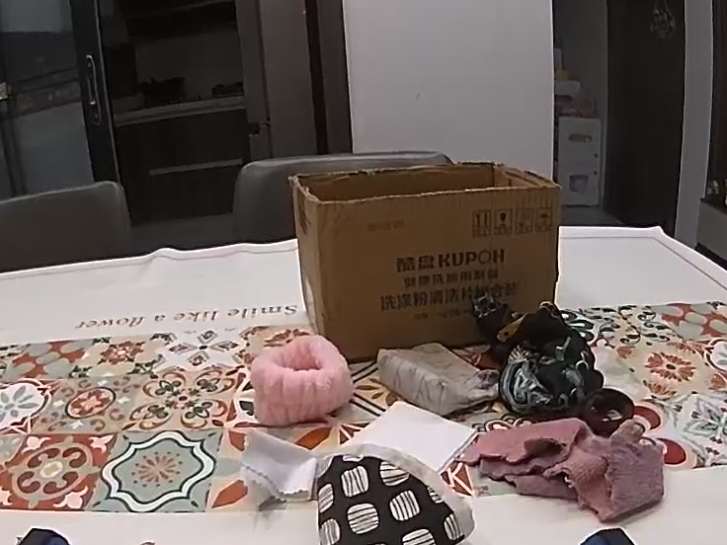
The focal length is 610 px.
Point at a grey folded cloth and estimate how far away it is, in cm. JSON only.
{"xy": [437, 377], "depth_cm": 46.9}
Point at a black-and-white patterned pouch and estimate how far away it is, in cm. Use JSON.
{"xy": [387, 515], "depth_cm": 33.2}
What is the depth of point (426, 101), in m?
1.56
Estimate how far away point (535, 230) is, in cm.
52.5
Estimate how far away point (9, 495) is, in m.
0.42
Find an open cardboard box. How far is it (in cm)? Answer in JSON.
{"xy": [427, 254], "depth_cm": 52.0}
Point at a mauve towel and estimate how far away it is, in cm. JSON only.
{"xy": [580, 466], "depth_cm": 36.5}
